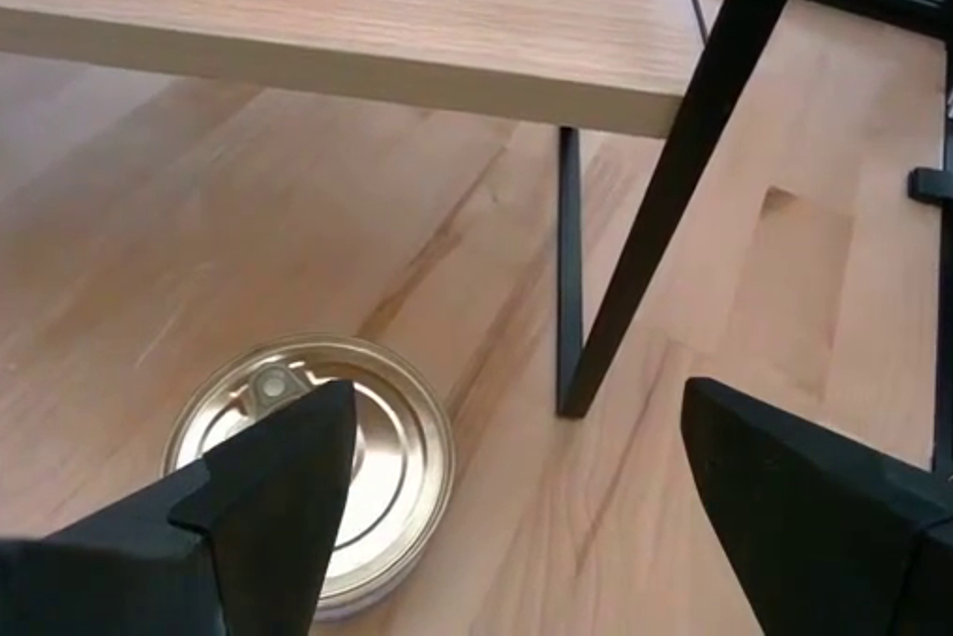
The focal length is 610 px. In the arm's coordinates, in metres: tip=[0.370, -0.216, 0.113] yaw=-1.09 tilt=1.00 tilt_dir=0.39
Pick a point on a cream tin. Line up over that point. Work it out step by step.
Cream tin: at (393, 471)
Going straight down, the gripper lands at: (435, 579)
Offset right in the picture ≈ -0.018 m
Offset up in the picture ≈ 0.022 m
Picture right, in the arm's axes = (cos(yaw), sin(yaw)) = (cos(-1.09), sin(-1.09)) = (0.462, -0.887)
Picture up, in the arm's axes = (-sin(yaw), cos(yaw)) = (0.887, 0.462)
Move = offset right · picture right + offset up · picture up = -0.018 · (0.462, -0.887) + 0.022 · (0.887, 0.462) = (0.011, 0.026) m
Target = tip + move = (0.370, -0.216) + (0.011, 0.026) = (0.381, -0.190) m
Length of the move = √(0.011² + 0.026²) = 0.028 m
Lined up before the move (within 0.02 m)? 0.028 ≥ 0.02, so no
